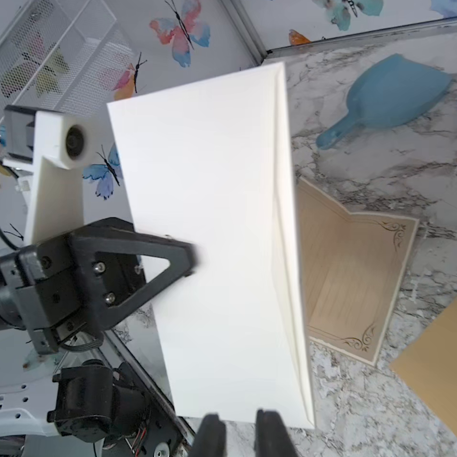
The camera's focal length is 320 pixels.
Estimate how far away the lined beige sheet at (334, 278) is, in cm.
42.5
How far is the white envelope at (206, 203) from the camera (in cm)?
18.8
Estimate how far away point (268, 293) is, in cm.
18.8
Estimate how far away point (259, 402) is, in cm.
21.3
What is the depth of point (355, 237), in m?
0.451
